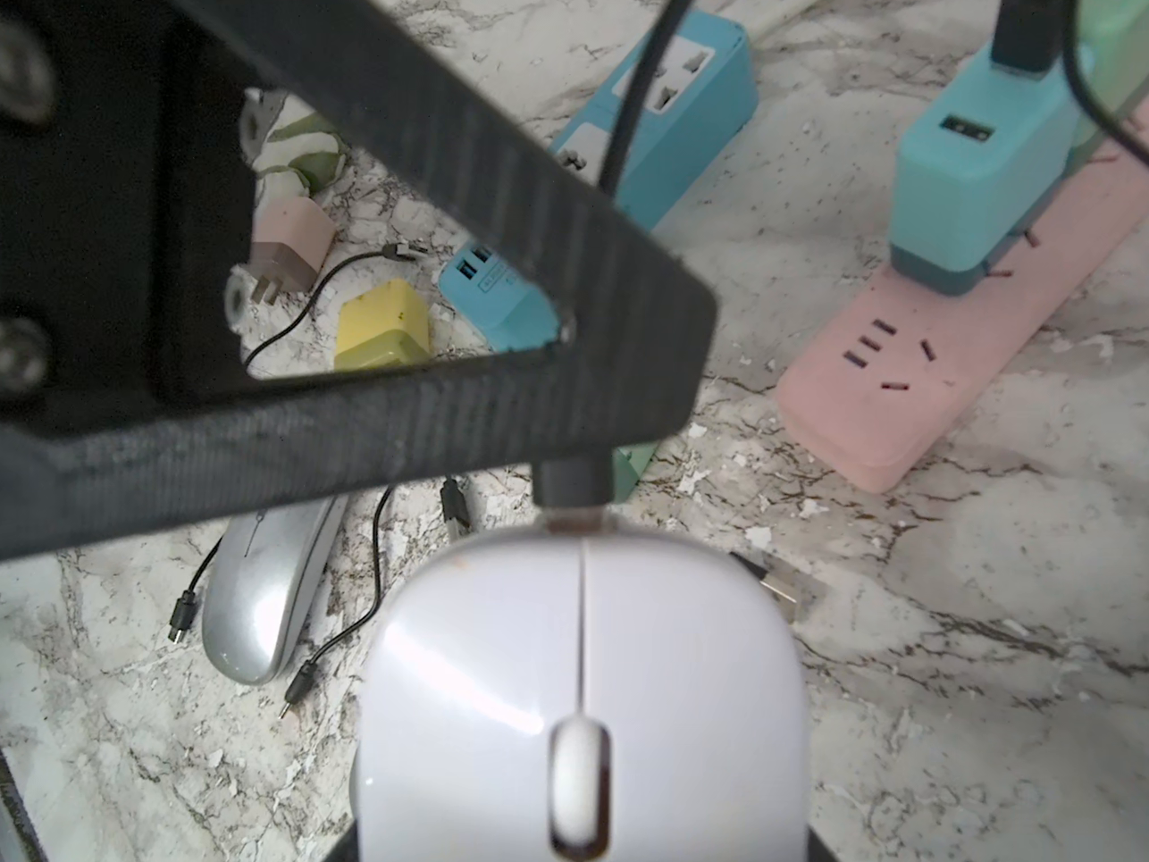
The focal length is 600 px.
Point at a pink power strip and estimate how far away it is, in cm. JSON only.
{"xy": [913, 349], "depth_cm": 17.8}
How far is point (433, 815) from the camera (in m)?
0.071
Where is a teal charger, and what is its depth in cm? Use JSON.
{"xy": [985, 148], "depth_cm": 14.4}
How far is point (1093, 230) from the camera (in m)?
0.169
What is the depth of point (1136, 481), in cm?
17.0
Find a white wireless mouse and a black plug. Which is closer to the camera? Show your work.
White wireless mouse: pixel (580, 796), depth ≈ 6.9 cm
Black plug: pixel (1027, 29), depth ≈ 13.6 cm
Compare the depths: 6.9 < 13.6
Closer: white wireless mouse
